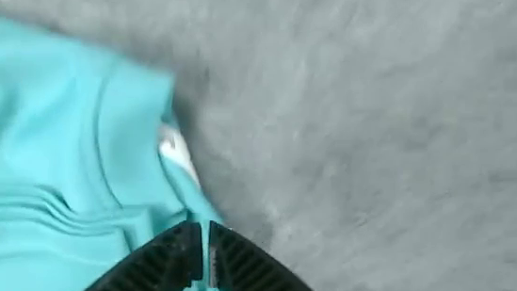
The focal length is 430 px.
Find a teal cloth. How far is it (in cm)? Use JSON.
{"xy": [53, 182], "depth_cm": 15.7}
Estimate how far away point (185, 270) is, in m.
0.124
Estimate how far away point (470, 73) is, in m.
0.157
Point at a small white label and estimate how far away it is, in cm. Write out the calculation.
Pixel: (173, 149)
Opposite edges: (161, 127), (191, 177)
Size in the image = sqrt((191 - 161)**2 + (177 - 127)**2) = 58 px
Physical size ~ 2.1 cm
Distance from the camera = focal length * physical size / size in the image = 430 * 2.1 / 58 = 15.6 cm
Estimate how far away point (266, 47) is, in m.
0.152
